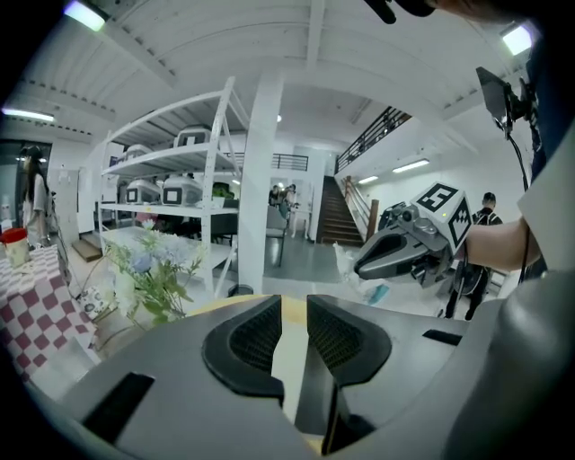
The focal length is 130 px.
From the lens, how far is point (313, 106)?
4.334m

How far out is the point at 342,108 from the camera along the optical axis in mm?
4282

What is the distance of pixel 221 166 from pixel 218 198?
370mm

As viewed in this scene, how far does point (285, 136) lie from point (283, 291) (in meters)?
7.143

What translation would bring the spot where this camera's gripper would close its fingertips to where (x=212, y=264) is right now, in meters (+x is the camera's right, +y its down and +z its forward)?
(-0.630, 0.228, 0.864)

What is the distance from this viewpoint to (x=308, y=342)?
0.934ft

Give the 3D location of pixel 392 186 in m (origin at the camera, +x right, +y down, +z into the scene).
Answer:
(3.371, -1.429, 3.810)

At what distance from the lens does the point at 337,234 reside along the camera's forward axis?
140.68 inches

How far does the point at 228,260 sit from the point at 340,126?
7275mm

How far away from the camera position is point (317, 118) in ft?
17.001

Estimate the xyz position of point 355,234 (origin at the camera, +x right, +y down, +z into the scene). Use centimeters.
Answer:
(180.0, 13.6, 359.0)

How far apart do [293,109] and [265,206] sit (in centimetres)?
575.5

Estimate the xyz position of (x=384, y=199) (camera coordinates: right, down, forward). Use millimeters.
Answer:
(3289, -1028, 4155)

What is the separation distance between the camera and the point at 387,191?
13.214ft

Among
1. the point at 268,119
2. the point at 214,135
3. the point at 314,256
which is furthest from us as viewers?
the point at 314,256

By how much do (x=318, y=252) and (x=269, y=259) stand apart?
1.057m

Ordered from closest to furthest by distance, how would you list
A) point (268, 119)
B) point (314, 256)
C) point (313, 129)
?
point (268, 119)
point (314, 256)
point (313, 129)

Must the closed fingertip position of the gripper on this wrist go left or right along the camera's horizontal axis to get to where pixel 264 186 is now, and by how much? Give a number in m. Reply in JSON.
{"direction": "left", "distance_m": 0.256}

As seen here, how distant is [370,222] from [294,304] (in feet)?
11.163

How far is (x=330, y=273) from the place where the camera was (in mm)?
1812

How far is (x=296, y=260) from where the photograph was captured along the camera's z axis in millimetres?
2098

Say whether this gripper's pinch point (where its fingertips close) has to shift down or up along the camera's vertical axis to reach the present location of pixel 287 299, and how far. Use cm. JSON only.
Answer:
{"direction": "down", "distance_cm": 24.2}

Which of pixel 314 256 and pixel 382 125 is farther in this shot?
pixel 382 125

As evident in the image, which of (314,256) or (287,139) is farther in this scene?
(287,139)

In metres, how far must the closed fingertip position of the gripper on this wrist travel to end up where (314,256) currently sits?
2.344

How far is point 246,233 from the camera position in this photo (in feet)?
4.110

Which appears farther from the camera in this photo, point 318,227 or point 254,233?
point 318,227
